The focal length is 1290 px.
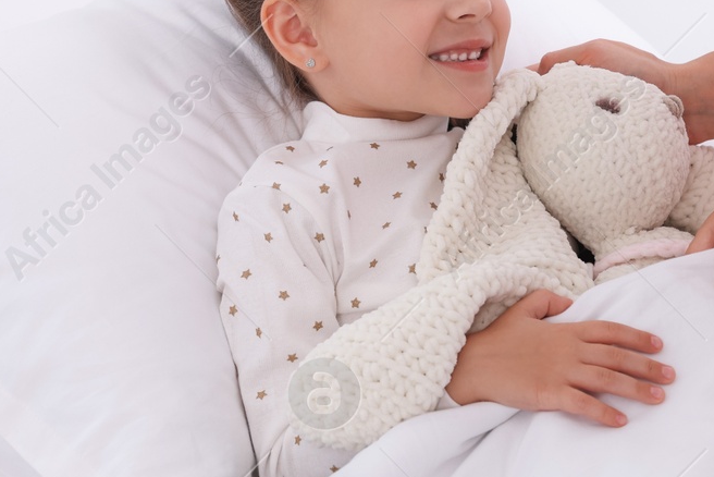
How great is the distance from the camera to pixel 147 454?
1.05 metres

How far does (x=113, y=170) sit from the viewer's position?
1194mm

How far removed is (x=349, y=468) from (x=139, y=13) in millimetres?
599

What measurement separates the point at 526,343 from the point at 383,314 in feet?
0.40

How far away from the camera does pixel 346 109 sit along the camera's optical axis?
1297mm

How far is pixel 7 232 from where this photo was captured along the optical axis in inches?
44.9

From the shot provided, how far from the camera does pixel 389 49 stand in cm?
121

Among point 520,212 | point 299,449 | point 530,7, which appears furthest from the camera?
point 530,7

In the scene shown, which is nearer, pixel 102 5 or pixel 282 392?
pixel 282 392

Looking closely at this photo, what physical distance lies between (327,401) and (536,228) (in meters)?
0.29

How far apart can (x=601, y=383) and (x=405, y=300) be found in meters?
0.20

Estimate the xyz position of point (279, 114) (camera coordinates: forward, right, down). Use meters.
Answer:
(1.36, -0.08, -0.13)

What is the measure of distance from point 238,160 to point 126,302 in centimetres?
23

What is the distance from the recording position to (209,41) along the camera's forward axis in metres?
1.36

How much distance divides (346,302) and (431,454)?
24 centimetres

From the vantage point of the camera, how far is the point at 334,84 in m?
1.29

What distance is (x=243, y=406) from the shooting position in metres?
1.12

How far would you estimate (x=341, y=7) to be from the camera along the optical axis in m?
1.23

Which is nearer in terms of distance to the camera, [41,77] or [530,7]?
[41,77]

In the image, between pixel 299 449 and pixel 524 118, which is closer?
pixel 299 449

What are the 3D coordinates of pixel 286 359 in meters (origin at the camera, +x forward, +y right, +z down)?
(1.11, -0.06, 0.10)

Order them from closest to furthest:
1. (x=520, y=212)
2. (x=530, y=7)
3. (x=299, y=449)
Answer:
(x=299, y=449)
(x=520, y=212)
(x=530, y=7)

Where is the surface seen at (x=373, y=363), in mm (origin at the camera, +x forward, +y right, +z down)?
(1023, 14, 97)
